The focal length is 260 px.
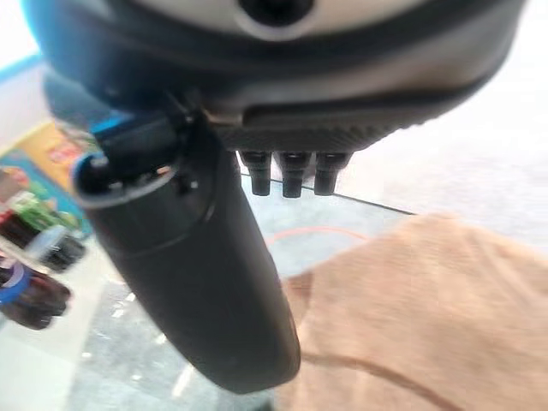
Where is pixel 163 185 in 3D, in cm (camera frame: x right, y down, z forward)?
(-2.1, -0.6, 4.9)

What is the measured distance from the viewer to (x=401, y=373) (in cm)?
14.4

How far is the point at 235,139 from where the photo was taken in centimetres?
6.4

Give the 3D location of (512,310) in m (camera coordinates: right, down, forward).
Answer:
(0.131, 0.052, 0.139)

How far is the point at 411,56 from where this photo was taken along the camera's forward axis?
4.4 cm

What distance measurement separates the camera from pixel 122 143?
0.048m

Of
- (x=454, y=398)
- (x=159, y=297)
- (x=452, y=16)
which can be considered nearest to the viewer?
(x=452, y=16)

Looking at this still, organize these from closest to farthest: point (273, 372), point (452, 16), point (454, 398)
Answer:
point (452, 16), point (273, 372), point (454, 398)

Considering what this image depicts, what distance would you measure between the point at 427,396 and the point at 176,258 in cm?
15.4

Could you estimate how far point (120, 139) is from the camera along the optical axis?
48 mm

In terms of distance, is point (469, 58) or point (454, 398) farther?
point (454, 398)

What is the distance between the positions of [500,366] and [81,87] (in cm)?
19.9

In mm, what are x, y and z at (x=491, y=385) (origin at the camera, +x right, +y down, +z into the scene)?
(110, 85, 127)

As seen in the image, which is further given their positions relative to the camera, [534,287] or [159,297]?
[534,287]

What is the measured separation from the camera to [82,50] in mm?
41

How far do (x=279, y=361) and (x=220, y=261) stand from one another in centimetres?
5.5

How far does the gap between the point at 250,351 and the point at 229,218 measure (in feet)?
0.155

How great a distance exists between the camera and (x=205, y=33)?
0.041 meters

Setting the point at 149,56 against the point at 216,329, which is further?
the point at 216,329

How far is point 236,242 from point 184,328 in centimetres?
2.9

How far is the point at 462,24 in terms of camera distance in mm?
40

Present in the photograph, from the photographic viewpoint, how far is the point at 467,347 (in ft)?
0.460
